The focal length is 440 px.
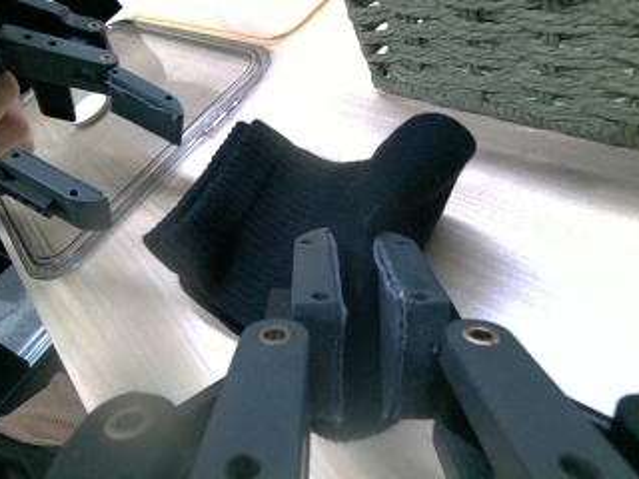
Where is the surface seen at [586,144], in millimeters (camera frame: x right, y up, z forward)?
(96, 34, 156)

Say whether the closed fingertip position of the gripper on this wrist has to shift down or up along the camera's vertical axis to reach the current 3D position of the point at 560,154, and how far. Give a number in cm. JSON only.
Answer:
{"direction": "up", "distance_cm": 3.7}

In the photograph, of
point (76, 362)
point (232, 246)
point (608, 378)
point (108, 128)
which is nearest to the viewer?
point (608, 378)

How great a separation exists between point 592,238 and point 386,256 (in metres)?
0.09

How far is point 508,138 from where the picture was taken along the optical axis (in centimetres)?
17.2

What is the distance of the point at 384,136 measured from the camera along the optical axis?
20.1cm

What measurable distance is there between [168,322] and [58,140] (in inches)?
9.63

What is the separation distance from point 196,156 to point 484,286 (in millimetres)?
180

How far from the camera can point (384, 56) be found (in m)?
0.20

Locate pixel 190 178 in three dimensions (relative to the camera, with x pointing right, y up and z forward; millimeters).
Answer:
(-73, 35, 245)

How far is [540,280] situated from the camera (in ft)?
0.45

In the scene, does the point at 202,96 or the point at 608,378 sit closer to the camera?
the point at 608,378

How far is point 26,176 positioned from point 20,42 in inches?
2.87

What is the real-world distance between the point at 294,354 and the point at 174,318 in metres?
0.14

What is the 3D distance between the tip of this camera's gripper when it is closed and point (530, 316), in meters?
0.06

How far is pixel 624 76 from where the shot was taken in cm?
13.1

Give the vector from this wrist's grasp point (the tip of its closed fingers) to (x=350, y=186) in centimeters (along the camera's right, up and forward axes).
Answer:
(0.4, 2.5, 4.6)

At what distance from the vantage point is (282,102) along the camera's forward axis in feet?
0.82

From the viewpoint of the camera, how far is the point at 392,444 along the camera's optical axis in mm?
129

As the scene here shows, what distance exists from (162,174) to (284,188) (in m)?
0.12

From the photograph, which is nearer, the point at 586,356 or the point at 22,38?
the point at 586,356

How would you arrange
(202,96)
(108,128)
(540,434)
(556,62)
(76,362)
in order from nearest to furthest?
1. (540,434)
2. (556,62)
3. (76,362)
4. (202,96)
5. (108,128)

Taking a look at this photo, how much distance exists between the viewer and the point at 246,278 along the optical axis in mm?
163

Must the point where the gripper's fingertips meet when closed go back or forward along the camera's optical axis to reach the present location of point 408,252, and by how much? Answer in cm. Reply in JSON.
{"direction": "back", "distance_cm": 2.0}

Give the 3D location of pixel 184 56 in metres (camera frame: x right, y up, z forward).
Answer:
(-0.106, 0.144, 0.337)

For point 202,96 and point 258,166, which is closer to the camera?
point 258,166

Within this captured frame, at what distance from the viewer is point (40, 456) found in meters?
0.28
